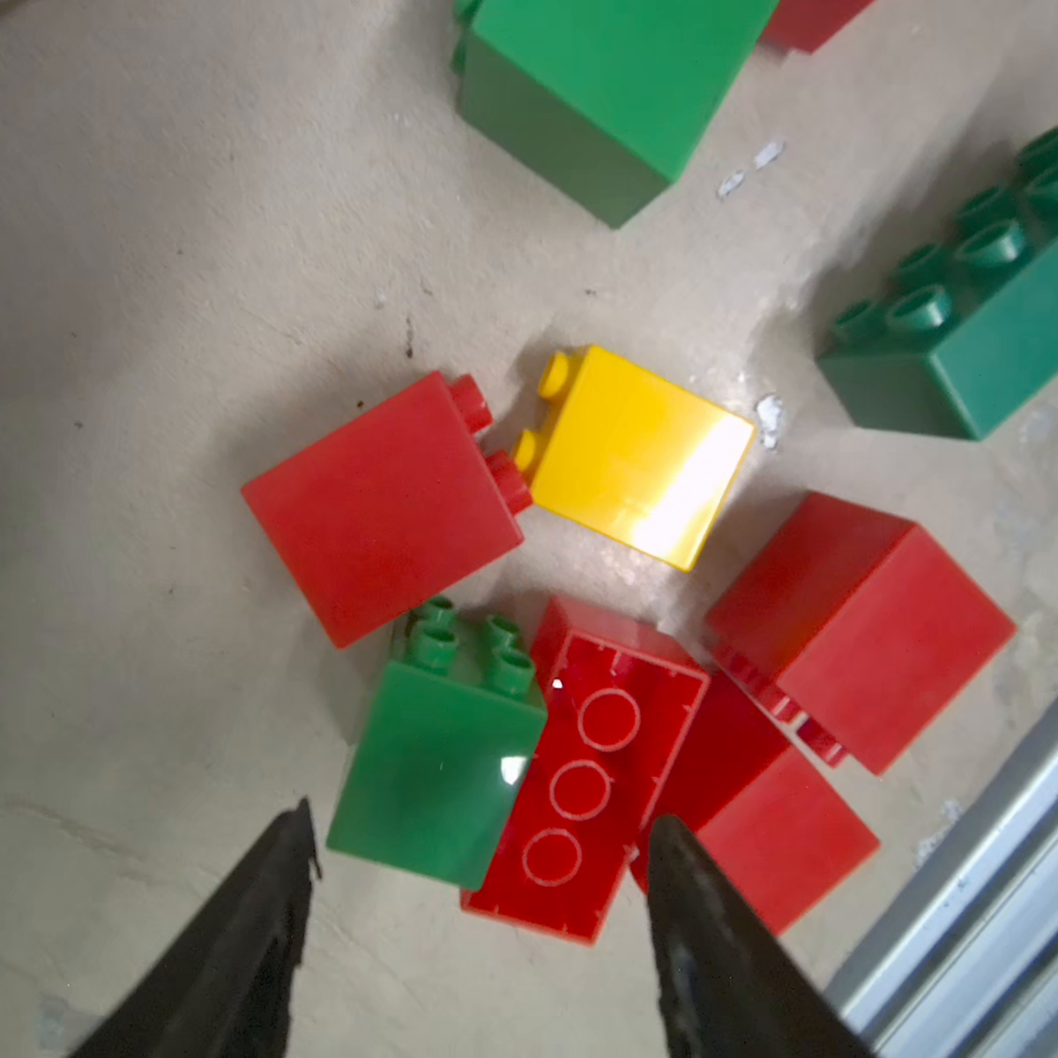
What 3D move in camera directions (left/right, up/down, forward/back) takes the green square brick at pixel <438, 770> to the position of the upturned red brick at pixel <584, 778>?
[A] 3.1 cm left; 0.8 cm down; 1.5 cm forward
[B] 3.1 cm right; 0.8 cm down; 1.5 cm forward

B

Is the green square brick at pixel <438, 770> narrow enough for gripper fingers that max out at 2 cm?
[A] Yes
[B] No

B

